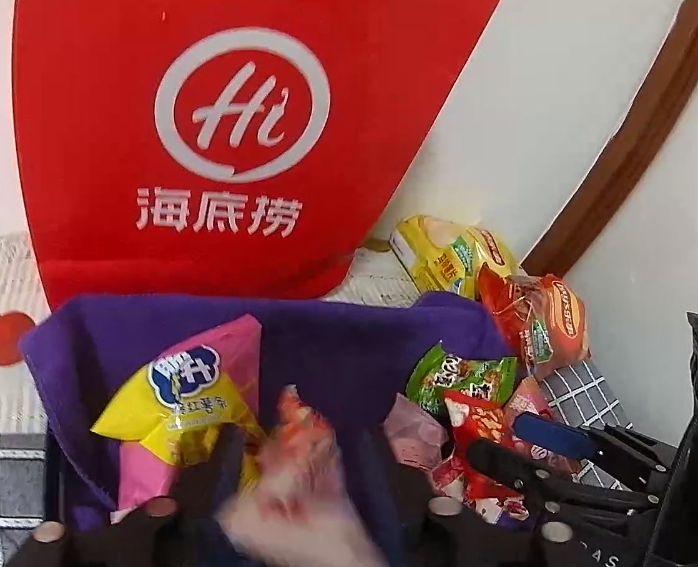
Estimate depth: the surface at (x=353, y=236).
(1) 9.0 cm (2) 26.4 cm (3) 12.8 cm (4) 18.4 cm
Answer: 2
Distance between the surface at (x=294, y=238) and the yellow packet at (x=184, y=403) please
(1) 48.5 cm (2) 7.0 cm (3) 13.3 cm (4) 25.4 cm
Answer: 3
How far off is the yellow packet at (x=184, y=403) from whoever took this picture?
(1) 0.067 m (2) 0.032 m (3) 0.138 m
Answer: 3
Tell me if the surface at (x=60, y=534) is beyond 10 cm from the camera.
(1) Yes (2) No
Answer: 2
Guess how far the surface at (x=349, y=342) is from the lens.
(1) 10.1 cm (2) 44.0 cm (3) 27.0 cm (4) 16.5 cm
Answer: 3
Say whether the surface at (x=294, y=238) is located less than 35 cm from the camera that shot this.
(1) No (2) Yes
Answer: 2
